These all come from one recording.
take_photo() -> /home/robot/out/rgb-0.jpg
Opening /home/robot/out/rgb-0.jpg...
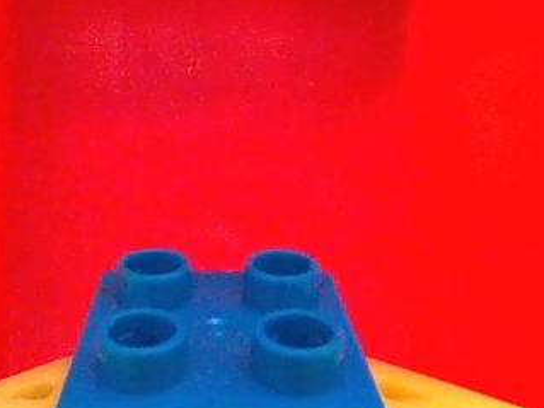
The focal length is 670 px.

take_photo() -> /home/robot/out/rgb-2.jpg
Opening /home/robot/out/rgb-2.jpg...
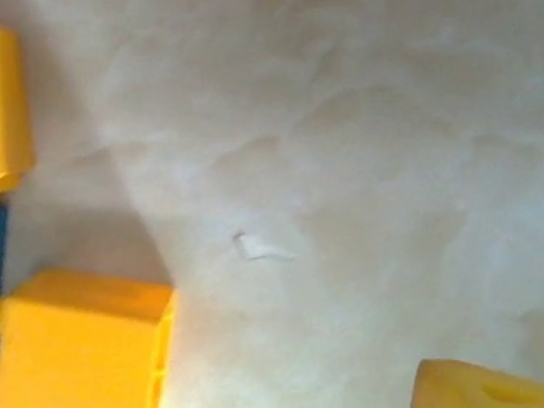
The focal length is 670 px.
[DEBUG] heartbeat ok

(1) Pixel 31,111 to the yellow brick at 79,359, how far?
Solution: approximately 7.0 cm
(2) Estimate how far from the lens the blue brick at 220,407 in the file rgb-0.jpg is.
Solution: approximately 6.4 cm
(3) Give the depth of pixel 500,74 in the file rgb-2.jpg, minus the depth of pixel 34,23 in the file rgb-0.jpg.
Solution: 3.1 cm
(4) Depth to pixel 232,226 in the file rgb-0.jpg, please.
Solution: approximately 16.4 cm
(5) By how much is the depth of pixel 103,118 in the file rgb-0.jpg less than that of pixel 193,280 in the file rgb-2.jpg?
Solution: 3.2 cm
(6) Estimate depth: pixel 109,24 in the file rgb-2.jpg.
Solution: approximately 17.9 cm
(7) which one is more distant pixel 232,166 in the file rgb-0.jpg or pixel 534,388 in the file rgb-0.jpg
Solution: pixel 232,166 in the file rgb-0.jpg
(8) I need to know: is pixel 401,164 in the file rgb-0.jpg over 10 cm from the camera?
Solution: yes
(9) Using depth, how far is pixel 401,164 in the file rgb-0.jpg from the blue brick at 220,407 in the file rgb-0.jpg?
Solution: approximately 11.2 cm
